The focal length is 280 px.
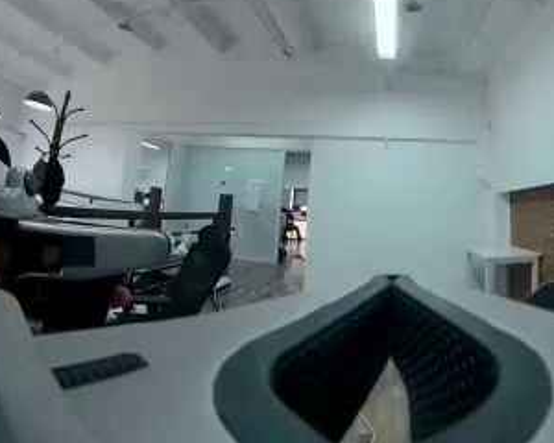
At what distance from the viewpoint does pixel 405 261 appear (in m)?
3.174

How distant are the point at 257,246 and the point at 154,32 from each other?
13.612 feet

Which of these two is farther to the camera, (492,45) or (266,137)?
(266,137)

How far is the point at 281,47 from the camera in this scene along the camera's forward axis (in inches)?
132.75

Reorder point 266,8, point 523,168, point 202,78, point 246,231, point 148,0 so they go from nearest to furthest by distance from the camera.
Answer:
point 523,168 → point 266,8 → point 148,0 → point 202,78 → point 246,231

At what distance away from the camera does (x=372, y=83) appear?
10.634 ft

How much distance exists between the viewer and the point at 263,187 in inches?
227.53

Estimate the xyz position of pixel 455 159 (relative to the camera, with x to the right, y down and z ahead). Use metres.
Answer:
(2.117, -0.684, 2.855)

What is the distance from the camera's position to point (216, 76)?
4.210 m

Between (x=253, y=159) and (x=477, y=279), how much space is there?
459.2 cm

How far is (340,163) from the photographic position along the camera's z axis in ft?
11.305

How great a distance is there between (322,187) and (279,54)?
2.116 meters

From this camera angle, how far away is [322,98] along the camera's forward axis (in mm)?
3522

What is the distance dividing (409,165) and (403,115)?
0.670m

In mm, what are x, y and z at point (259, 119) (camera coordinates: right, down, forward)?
(-301, -1402, 3897)

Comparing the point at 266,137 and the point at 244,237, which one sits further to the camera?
the point at 244,237

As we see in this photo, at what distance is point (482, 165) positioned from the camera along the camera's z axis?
271.5 centimetres

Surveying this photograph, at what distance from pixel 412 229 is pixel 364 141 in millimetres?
1276

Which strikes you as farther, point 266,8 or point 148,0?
point 148,0

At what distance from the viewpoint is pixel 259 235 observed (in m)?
5.835

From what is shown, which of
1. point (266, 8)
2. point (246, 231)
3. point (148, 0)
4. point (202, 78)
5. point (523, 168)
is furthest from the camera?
point (246, 231)

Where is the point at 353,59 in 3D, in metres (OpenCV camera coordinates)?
(0.929, -2.201, 3.330)

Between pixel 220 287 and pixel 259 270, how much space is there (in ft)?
4.379
